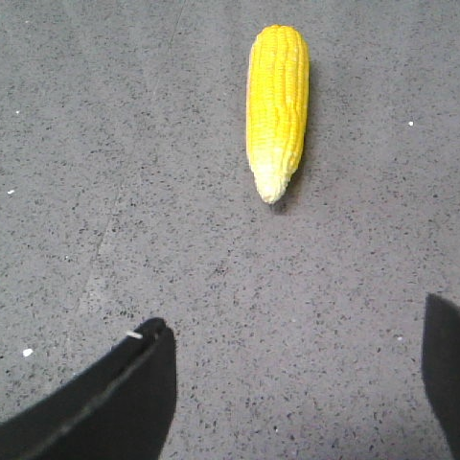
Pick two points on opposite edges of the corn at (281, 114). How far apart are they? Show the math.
Real span ≈ 4.5 cm
Edges: (246, 113), (306, 116)
Span in the image = √((306 − 246)² + (116 − 113)²) = 60 px
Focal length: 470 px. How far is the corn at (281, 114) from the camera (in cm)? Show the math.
Depth = focal length × real span ÷ span in the image = 470 × 4.5 ÷ 60 = 35.2 cm
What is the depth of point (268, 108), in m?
0.349
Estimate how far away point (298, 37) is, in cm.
40.3
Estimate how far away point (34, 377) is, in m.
0.270
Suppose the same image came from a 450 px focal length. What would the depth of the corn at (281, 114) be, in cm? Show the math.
Depth = focal length × real span ÷ span in the image = 450 × 4.5 ÷ 60 = 33.8 cm
